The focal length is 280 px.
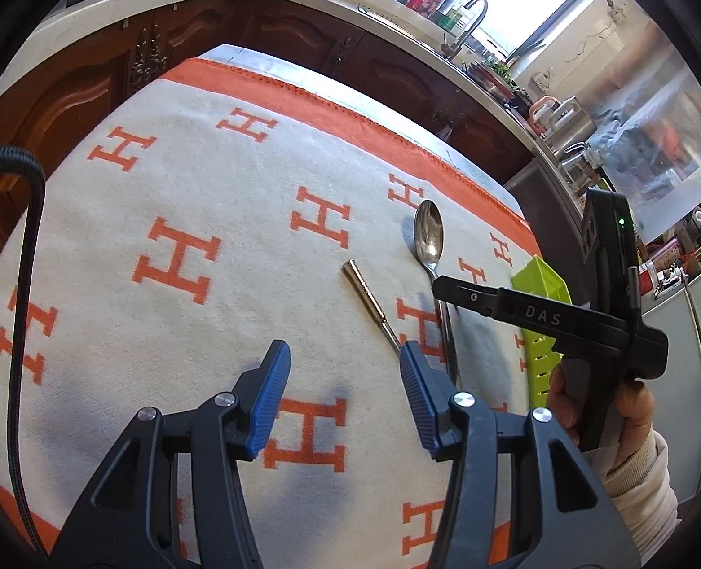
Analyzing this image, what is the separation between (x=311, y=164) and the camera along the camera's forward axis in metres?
0.223

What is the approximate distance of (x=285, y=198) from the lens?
0.192m

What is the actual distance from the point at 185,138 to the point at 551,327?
0.936ft

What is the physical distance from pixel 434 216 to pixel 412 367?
0.177 meters

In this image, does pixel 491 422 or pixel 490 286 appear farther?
pixel 490 286

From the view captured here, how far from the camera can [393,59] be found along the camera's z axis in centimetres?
57.6

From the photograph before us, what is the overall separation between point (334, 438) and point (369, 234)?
5.99 inches

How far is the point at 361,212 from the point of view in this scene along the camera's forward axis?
0.226 m

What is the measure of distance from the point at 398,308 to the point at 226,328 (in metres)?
0.120

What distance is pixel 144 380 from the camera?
100 mm

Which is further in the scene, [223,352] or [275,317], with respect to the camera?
[275,317]

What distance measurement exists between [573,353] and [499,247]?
0.245 m

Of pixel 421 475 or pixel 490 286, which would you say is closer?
pixel 421 475

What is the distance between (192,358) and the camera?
118mm

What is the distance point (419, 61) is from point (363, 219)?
0.701 meters

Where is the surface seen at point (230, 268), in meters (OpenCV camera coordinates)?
(-0.069, -0.009, 0.149)

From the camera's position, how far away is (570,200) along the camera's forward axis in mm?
617

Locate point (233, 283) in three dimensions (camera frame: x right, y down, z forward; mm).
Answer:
(-66, 0, 146)

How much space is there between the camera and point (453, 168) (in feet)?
1.276

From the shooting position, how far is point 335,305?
17.4 centimetres

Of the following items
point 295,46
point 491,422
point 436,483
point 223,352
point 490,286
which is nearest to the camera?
point 491,422

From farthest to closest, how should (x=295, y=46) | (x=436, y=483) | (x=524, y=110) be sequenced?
(x=524, y=110)
(x=295, y=46)
(x=436, y=483)

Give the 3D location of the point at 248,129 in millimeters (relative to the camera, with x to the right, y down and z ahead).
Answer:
(-91, -137, 205)
